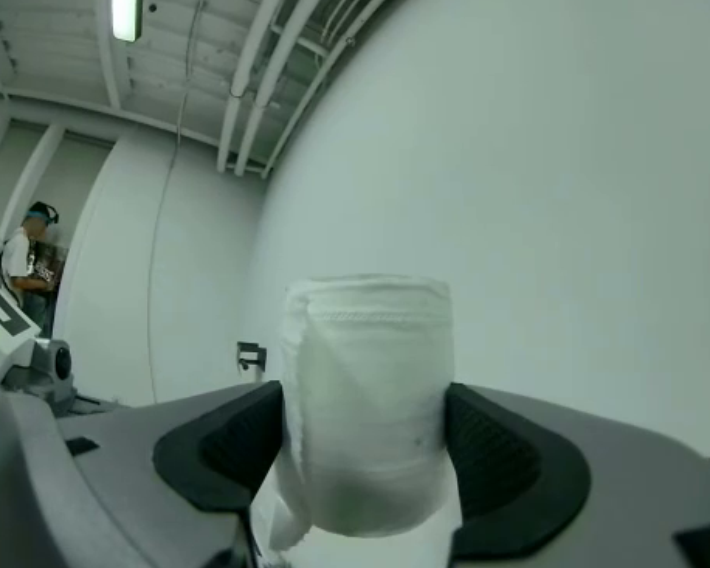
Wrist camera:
**whats closer to the camera the spot at pixel (256,163) or the spot at pixel (346,176)
Options: the spot at pixel (256,163) | the spot at pixel (346,176)**
the spot at pixel (346,176)

**Guess how far the spot at pixel (227,308) is from the lens.
Options: 1.22 m | 1.84 m | 0.53 m | 0.80 m**
1.84 m

**how far is the spot at pixel (234,142) from the spot at pixel (227,308) in real life
Options: 0.17 m | 1.51 m | 0.73 m | 0.36 m**
1.51 m

**Depth to the spot at pixel (346,255), please.
Options: 0.70 m | 1.40 m | 0.99 m | 0.49 m**
0.49 m

**Any idea how far the spot at pixel (346,176) is from the spot at pixel (256,163)?
Options: 1.35 m | 1.91 m**
1.91 m

**Tell me the distance between the camera and the spot at pixel (534,329).
Options: 0.27 m | 0.18 m**
0.18 m

